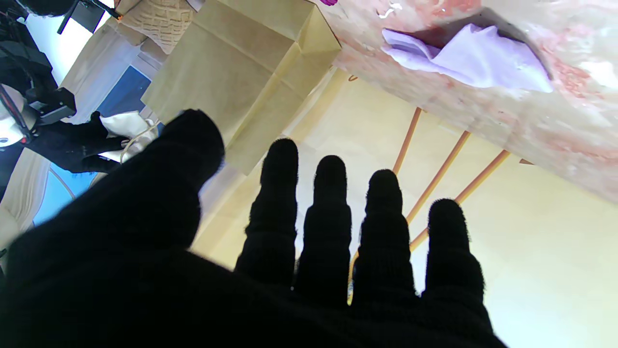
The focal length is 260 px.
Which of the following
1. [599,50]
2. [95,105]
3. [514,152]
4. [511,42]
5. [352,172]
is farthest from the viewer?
[95,105]

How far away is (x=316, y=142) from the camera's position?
61.9 centimetres

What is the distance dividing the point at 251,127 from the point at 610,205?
0.50 metres

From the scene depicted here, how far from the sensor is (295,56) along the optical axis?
1.299 feet

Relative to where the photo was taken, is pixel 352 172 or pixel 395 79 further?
pixel 352 172

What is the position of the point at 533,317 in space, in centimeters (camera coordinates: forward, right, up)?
(36.7, 31.4, -20.9)

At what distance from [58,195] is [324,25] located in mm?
823

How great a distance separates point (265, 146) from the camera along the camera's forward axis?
448mm

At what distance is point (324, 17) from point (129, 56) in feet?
2.42

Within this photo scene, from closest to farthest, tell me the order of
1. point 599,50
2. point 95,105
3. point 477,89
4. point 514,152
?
point 599,50 → point 477,89 → point 514,152 → point 95,105

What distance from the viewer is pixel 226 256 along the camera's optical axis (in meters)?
0.59

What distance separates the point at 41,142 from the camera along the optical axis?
0.40m

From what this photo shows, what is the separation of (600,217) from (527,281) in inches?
4.93

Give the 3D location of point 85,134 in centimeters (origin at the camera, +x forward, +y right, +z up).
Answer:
(42.1, -36.6, 5.9)

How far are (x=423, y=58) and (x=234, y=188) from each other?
0.47 metres

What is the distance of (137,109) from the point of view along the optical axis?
0.77 m

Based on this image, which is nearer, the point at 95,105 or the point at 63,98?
the point at 63,98

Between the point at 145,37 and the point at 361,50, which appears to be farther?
the point at 145,37

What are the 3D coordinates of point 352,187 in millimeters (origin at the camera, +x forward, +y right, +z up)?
(552, 86, -35)

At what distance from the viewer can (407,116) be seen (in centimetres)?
51.9

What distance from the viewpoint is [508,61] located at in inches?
7.69

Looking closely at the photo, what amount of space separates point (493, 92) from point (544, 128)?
67 millimetres

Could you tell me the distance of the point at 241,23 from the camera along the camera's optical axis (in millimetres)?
398
